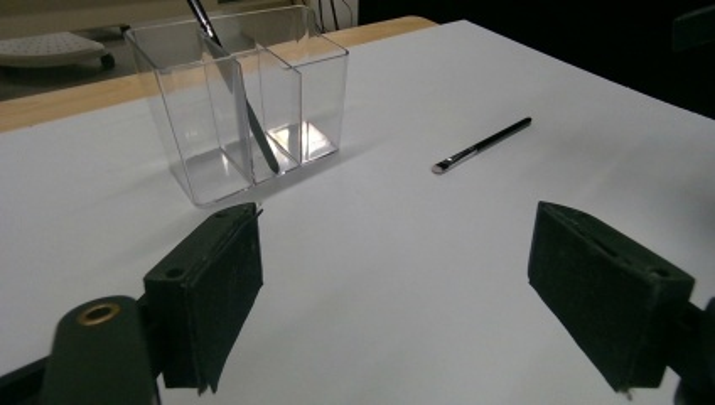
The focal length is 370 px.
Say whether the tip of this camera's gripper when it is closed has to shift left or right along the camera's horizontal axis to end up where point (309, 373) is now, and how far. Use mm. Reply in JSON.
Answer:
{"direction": "left", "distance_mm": 34}

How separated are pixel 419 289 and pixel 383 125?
18.1cm

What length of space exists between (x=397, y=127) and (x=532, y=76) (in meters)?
0.240

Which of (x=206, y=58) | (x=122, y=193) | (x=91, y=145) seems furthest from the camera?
(x=91, y=145)

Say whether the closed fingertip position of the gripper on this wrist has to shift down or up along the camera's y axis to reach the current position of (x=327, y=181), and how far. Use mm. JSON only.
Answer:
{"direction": "up", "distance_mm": 24}

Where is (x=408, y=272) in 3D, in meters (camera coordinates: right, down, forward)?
(0.033, 0.045, 0.234)

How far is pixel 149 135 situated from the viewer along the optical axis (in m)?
0.307

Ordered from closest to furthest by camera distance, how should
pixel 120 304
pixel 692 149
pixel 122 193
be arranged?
pixel 120 304 → pixel 122 193 → pixel 692 149

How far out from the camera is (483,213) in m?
0.280

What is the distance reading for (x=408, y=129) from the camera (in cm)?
35.5

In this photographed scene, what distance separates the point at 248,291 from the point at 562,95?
0.475 meters

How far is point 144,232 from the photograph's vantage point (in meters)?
0.236

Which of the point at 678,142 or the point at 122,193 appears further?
the point at 678,142

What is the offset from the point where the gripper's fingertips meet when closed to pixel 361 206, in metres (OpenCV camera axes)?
(-0.007, -0.004, 0.159)

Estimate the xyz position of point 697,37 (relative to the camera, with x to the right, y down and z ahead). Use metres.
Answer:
(0.253, -0.123, 0.272)

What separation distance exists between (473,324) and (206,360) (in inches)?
7.00

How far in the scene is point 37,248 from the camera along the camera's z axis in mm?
220

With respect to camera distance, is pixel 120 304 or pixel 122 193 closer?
pixel 120 304

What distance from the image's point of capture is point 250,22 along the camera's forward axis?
257 millimetres

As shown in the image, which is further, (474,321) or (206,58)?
(206,58)

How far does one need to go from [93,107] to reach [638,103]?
61.4 centimetres

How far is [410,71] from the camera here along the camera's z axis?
44.8 cm

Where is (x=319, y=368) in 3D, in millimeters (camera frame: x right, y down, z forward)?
(-20, 85, 186)

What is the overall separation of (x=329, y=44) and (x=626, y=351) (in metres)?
0.257

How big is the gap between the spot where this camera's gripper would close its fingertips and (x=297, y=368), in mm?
113

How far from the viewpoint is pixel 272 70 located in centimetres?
22.3

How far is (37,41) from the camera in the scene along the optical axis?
144.7 cm
